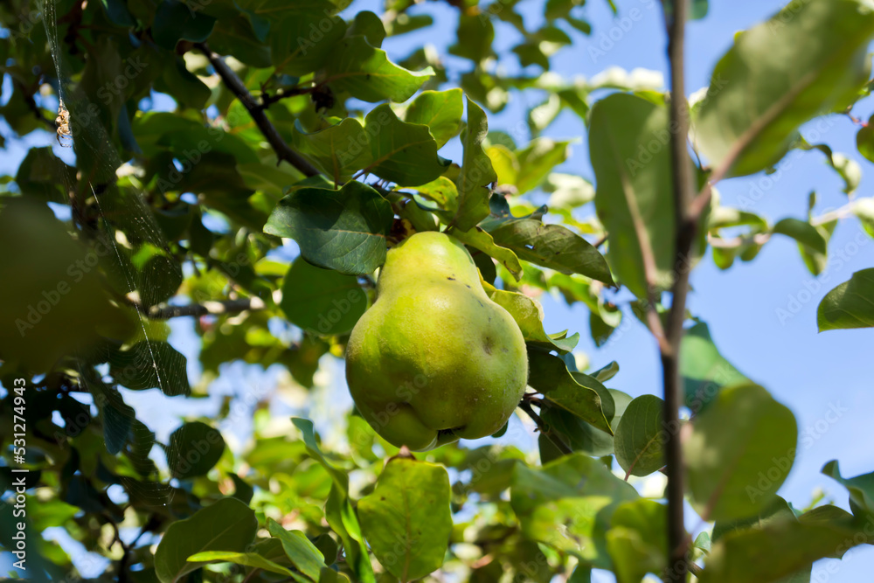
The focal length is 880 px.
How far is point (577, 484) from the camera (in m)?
0.33
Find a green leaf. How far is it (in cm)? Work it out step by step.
Location: (634, 188)
Opposite edges: (622, 93), (645, 296)
Size in the image = sqrt((645 - 622)^2 + (296 - 93)^2) = 204 px
Actual size ≈ 7.2 cm
Distance from the camera = focal length * actual size / size in the image = 880 * 7.2 / 204 = 31.1 cm
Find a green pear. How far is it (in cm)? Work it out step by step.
Location: (435, 349)
Opposite edges: (425, 232), (442, 443)
Size in the image = sqrt((442 - 425)^2 + (443 - 232)^2) = 212 px
Actual size ≈ 9.8 cm
Distance from the camera = focal length * actual size / size in the image = 880 * 9.8 / 212 = 40.7 cm
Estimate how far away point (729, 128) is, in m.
0.29
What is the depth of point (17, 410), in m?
0.54
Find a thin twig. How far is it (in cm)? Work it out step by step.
Location: (201, 308)
Opposite edges: (128, 302), (266, 304)
Size in the image = sqrt((266 - 128)^2 + (304 - 302)^2) = 138 px
Actual size ≈ 11.2 cm
Distance from the camera = focal length * actual size / size in the image = 880 * 11.2 / 138 = 71.4 cm
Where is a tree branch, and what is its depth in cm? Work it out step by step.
Location: (258, 113)
Opposite edges: (198, 43), (308, 176)
Size in the image = sqrt((308 - 198)^2 + (176 - 43)^2) = 173 px
Actual size ≈ 11.2 cm
Distance from the camera = focal length * actual size / size in the image = 880 * 11.2 / 173 = 57.0 cm
